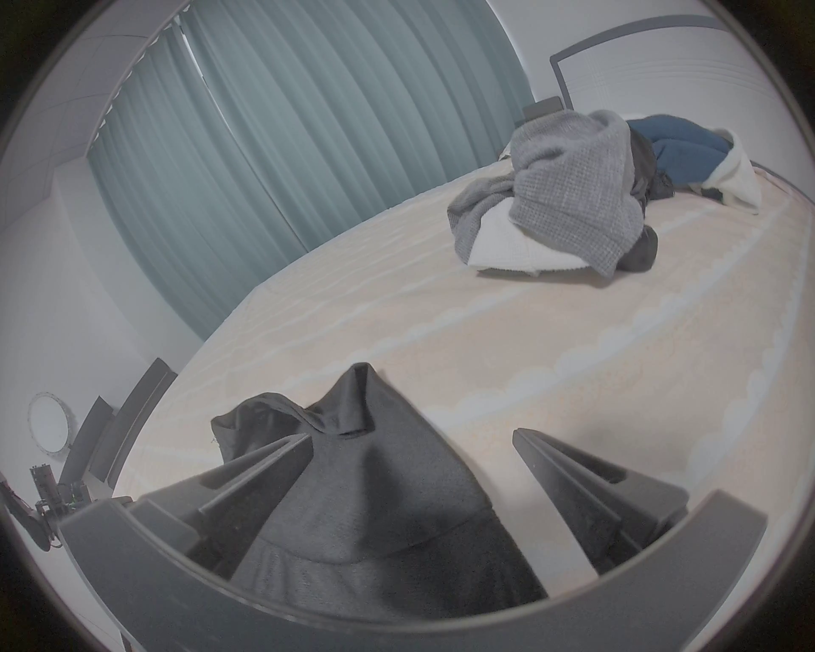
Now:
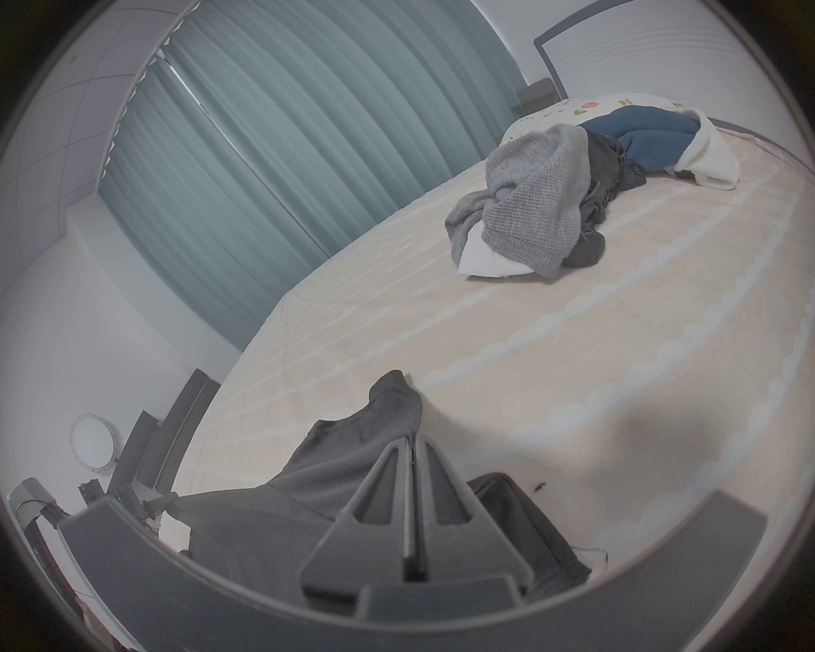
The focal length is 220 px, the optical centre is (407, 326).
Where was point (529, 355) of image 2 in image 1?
[596, 391]
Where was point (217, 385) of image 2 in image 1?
[174, 378]
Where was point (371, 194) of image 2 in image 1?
[361, 192]
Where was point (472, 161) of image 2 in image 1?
[471, 169]
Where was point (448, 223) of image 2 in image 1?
[452, 210]
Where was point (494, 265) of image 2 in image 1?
[527, 254]
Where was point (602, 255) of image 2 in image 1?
[654, 260]
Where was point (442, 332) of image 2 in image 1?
[445, 343]
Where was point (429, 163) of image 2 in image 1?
[426, 168]
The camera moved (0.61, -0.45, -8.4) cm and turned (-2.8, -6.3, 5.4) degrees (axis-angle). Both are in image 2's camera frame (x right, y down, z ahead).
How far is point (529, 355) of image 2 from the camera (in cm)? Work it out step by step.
Same point in image 1: (596, 391)
Lens distortion: too large to triangulate
Depth ~ 15.7 cm
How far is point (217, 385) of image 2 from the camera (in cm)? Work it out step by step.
Same point in image 1: (174, 378)
Lens distortion: too large to triangulate
Depth ~ 174.7 cm
